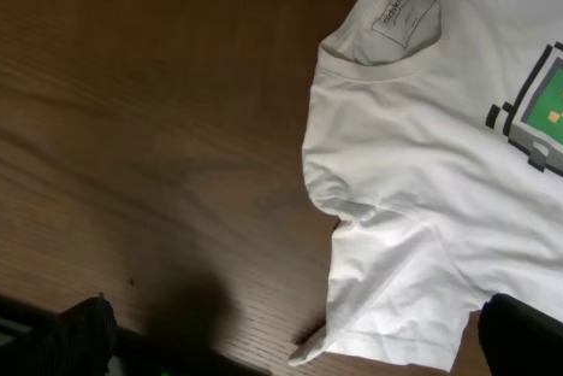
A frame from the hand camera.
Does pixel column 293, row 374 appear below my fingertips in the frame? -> yes
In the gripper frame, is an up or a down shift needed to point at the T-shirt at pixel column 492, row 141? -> down
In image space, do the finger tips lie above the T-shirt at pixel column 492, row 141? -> no
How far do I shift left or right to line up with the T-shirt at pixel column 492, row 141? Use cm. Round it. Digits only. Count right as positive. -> 18
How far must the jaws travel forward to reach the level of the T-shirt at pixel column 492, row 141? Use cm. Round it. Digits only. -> 26
